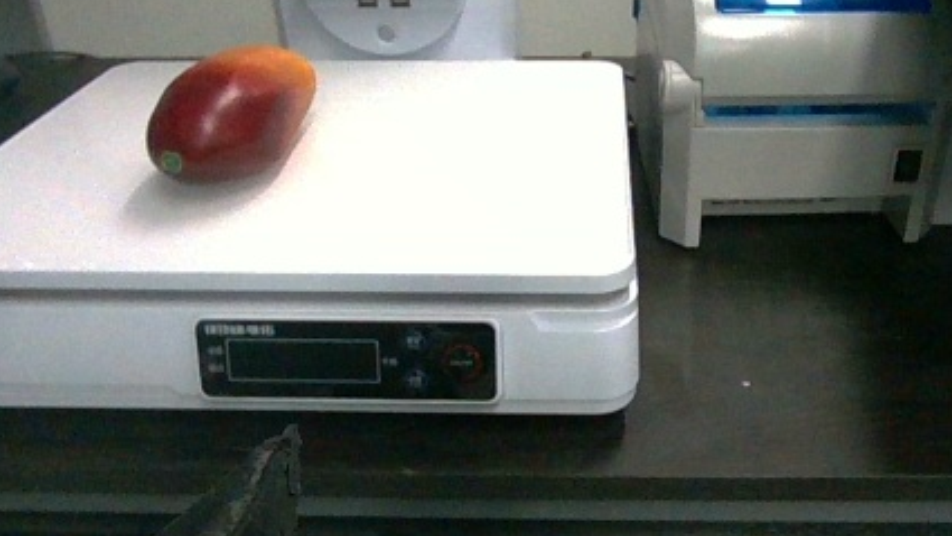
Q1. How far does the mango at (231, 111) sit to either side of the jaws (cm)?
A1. left: 17.4 centimeters

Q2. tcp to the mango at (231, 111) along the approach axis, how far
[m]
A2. roughly 0.322 meters

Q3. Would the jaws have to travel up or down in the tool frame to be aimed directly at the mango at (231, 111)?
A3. down

